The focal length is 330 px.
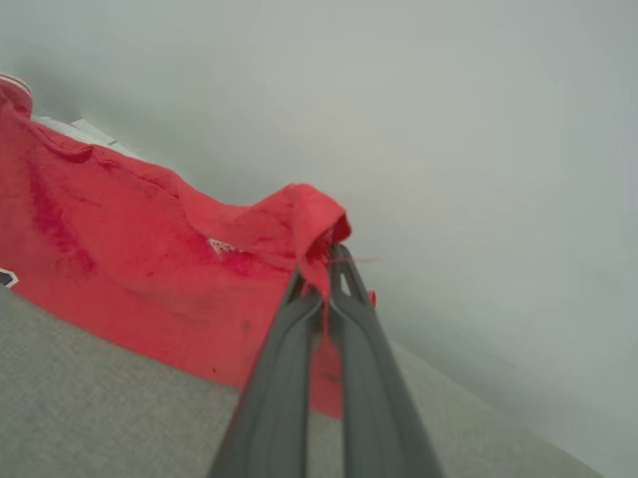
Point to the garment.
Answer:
[98, 232]

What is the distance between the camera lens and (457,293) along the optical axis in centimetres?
39.4

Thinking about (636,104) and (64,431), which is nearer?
(64,431)

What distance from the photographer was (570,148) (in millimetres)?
259

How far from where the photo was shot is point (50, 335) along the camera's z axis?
191 millimetres

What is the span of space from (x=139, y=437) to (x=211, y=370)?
0.050 metres

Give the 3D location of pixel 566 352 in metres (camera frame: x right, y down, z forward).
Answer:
(0.289, 0.133, 0.370)

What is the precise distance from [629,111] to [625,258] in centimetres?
13.6

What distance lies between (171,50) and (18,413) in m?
0.392

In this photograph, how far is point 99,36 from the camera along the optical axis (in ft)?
1.405

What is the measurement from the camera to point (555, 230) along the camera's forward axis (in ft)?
0.989

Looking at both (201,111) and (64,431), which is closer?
(64,431)

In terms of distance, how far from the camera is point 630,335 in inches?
12.70

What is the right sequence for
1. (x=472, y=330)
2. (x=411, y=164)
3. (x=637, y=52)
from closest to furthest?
(x=637, y=52) → (x=411, y=164) → (x=472, y=330)

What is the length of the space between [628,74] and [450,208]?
169 mm

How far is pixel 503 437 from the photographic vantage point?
256 mm

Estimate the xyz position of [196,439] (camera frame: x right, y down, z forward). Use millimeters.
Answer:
(-68, 112, 181)

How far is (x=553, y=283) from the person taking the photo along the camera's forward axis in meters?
0.331
